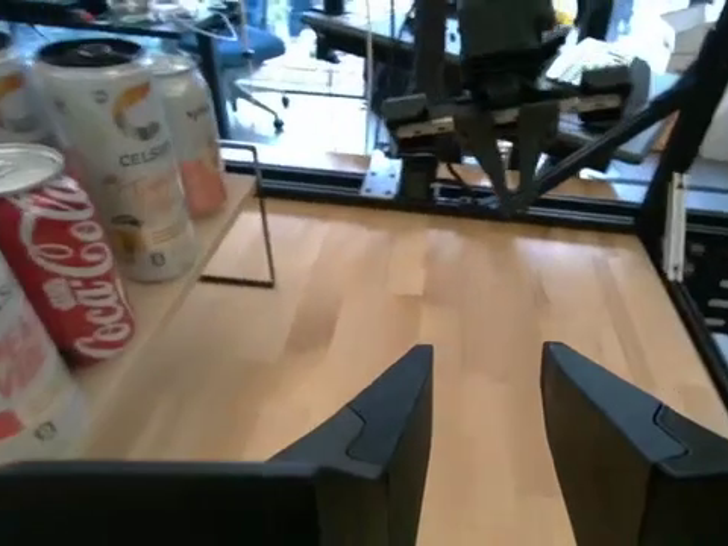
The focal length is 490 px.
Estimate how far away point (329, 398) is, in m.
0.473
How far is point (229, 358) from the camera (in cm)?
49.9
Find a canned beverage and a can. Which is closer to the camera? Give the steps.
Canned beverage: at (93, 70), depth ≈ 26.9 cm
Can: at (35, 210), depth ≈ 23.2 cm
Comparison: 23.2 < 26.9
Closer to the camera: can
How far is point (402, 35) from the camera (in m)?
1.000
